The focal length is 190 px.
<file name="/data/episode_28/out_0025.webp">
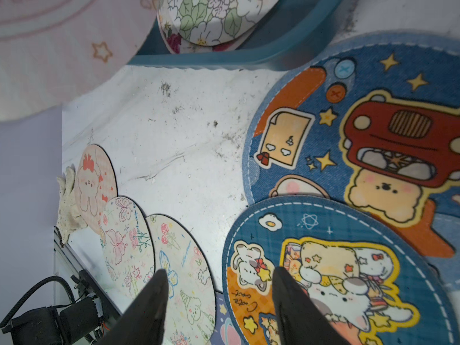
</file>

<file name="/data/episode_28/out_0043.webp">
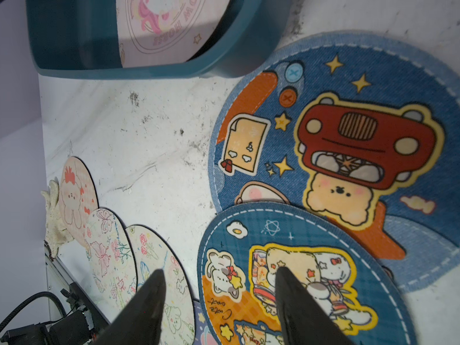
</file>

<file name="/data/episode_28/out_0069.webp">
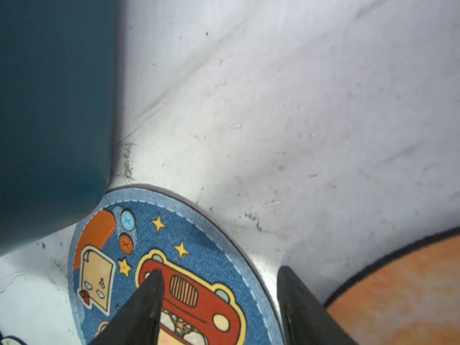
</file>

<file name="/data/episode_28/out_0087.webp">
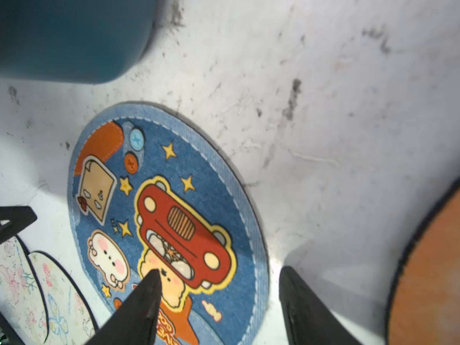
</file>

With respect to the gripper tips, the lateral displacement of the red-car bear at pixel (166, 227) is 3.5cm to the left.
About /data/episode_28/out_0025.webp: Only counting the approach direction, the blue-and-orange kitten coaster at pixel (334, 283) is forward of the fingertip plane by 4.5cm.
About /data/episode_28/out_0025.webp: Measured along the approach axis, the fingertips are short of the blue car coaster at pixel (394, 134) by 7.1cm.
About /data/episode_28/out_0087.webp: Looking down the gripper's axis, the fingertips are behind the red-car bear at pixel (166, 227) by 3.5cm.
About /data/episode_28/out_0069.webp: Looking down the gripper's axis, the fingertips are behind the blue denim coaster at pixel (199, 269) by 1.6cm.
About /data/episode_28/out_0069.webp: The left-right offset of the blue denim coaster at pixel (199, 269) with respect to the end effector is 1.2cm to the left.
